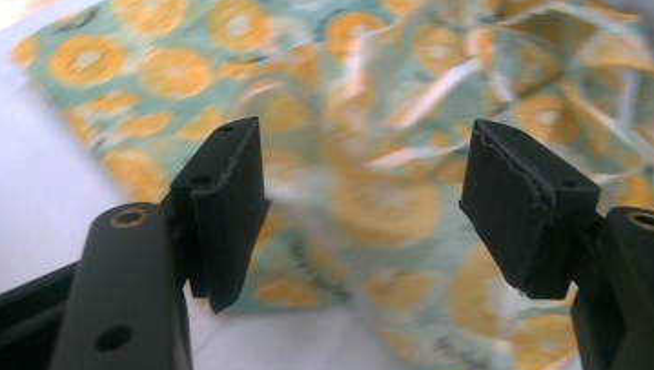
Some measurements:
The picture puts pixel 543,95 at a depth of 261 millimeters.
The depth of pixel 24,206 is 237 millimeters.
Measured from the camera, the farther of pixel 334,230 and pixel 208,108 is pixel 208,108.
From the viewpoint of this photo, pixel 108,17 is 287 millimeters away.
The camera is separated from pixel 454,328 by 191 millimeters.
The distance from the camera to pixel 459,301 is 200 millimeters.
